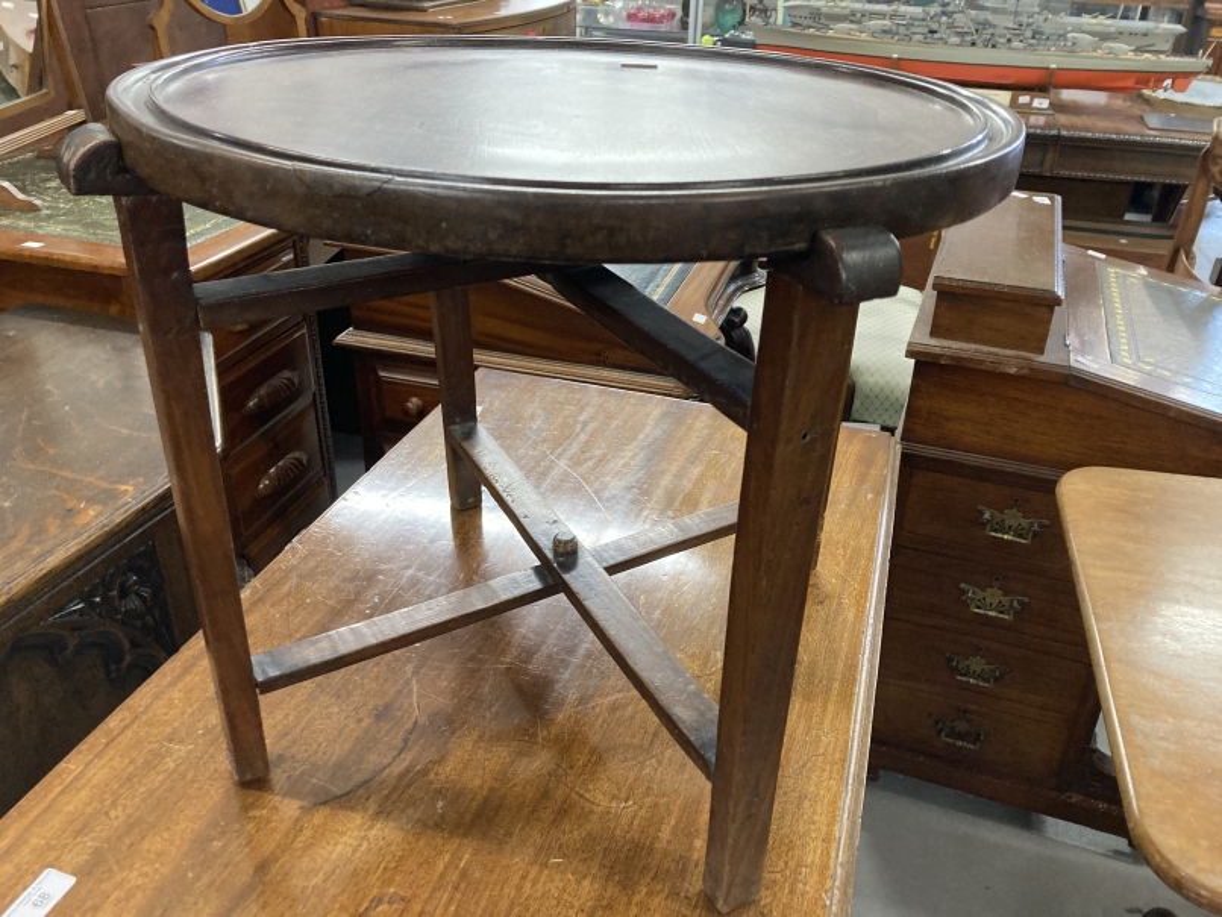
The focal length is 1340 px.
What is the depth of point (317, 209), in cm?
79.0
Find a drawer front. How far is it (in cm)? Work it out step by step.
Pixel: (981, 667)
Opposite edges: (883, 644), (1084, 688)
Size in the image = √((1084 − 883)² + (688 − 644)²) = 206 px
True size ≈ 25.4 cm
Depth = focal length × true size ÷ size in the image = 1340 × 25.4 ÷ 206 = 165.2 cm
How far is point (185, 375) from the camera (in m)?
0.956
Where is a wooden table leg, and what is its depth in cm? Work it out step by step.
Pixel: (778, 544)
Opposite edges: (719, 908), (833, 244)
Size in the image = √((833 − 719)² + (908 − 244)²) = 674 px
True size ≈ 43.9 cm
Depth = focal length × true size ÷ size in the image = 1340 × 43.9 ÷ 674 = 87.3 cm
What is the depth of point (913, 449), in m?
1.543
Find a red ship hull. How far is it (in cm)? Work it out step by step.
Pixel: (1005, 71)
Opposite edges: (757, 47), (1187, 87)
Size in the image = √((1187 − 757)² + (87 − 47)²) = 432 px
True size ≈ 94.0 cm
Depth = focal length × true size ÷ size in the image = 1340 × 94.0 ÷ 432 = 291.6 cm
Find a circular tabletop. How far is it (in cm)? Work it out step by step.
Pixel: (563, 143)
Opposite edges: (115, 128), (1018, 158)
Size in the image = √((1018 − 115)² + (158 − 128)²) = 903 px
True size ≈ 57.2 cm
Depth = focal length × true size ÷ size in the image = 1340 × 57.2 ÷ 903 = 84.9 cm
